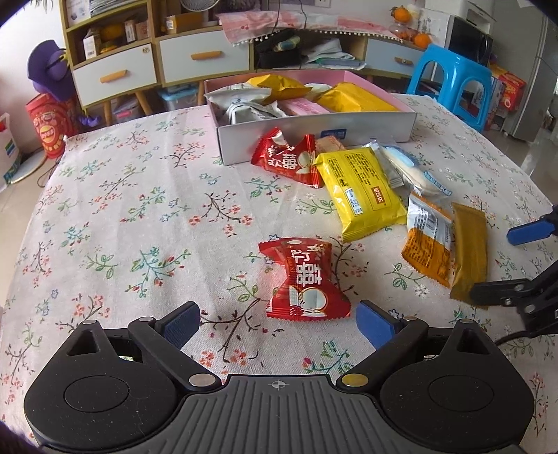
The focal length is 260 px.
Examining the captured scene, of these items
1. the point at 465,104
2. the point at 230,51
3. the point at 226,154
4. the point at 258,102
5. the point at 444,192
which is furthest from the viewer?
the point at 465,104

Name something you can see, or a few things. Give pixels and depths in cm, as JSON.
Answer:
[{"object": "yellow packet", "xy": [359, 190], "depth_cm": 20.2}, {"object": "blue plastic stool", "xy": [453, 83], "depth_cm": 77.4}, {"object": "red candy packet", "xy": [305, 279], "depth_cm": 14.6}]

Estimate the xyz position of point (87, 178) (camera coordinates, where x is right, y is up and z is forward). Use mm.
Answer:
(-246, 79, 259)

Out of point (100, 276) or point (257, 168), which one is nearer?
point (100, 276)

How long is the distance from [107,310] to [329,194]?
0.213 meters

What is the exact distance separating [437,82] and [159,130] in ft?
5.159

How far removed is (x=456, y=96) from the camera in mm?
806

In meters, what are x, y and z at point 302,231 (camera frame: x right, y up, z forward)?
(0.018, 0.007, 0.208)

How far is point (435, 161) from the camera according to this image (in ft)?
0.948

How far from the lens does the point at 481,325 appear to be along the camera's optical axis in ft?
0.490

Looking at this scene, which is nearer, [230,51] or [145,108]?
[230,51]

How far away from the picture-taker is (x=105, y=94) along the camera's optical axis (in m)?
0.787

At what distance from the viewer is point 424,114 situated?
0.411 m

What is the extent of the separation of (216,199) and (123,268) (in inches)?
4.06

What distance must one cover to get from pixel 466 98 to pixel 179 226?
1.970 meters

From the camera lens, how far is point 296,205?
0.227 m

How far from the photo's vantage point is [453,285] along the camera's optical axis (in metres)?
0.164

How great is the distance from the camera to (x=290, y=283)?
0.479 feet
